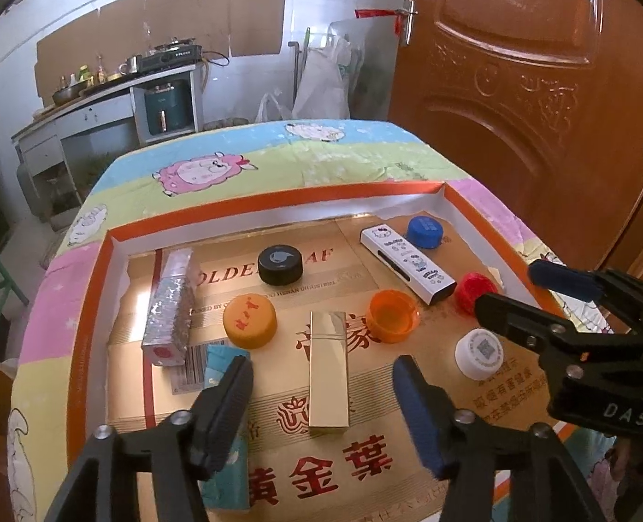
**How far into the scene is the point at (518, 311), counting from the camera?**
That's 4 in.

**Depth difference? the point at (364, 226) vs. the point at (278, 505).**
6 in behind.

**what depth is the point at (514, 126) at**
It's roughly 18 in from the lens.

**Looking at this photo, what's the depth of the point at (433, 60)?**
Close to 24 in.

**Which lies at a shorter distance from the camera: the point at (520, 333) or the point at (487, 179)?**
The point at (520, 333) is nearer the lens.

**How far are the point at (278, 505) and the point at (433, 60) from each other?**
Straight line: 37 in.

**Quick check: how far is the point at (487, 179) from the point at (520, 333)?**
About 25 in, straight-line.

